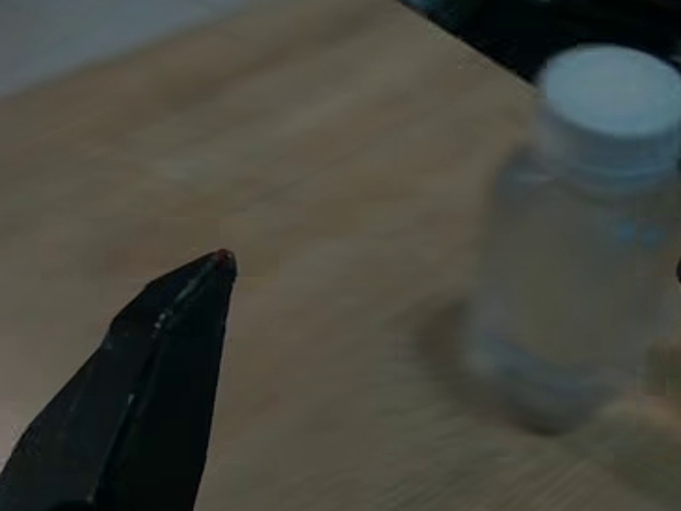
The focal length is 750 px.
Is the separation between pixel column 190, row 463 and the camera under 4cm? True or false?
false

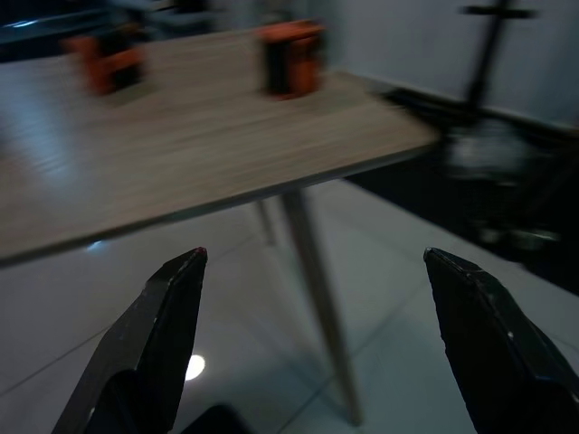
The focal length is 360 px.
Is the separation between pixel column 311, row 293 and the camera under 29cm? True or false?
false

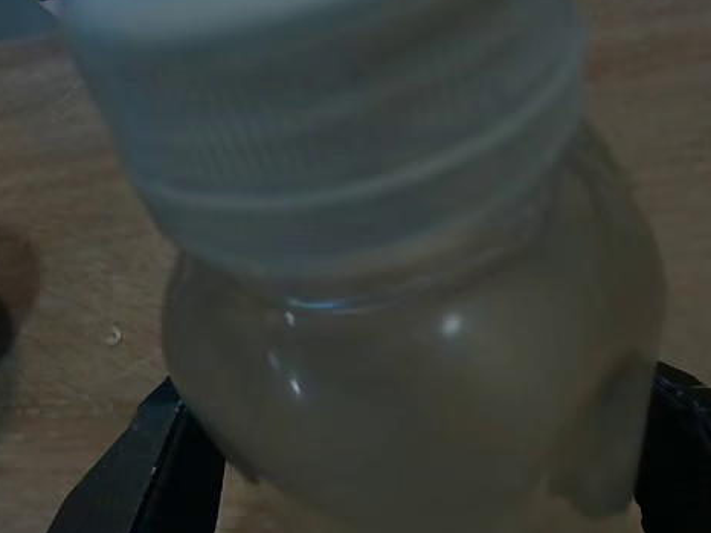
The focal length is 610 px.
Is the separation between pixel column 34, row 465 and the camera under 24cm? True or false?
true

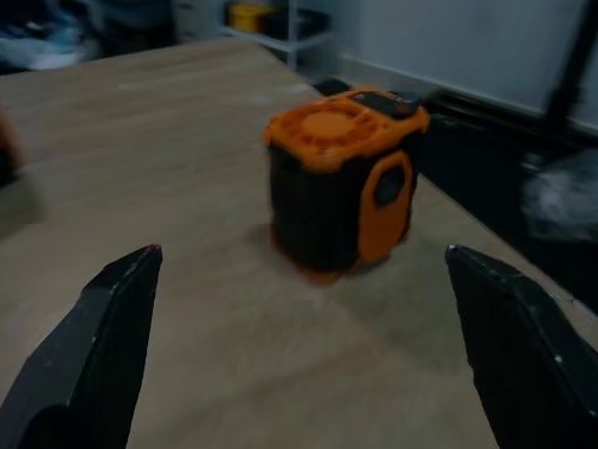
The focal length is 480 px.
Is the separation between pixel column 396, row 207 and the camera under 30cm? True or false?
true

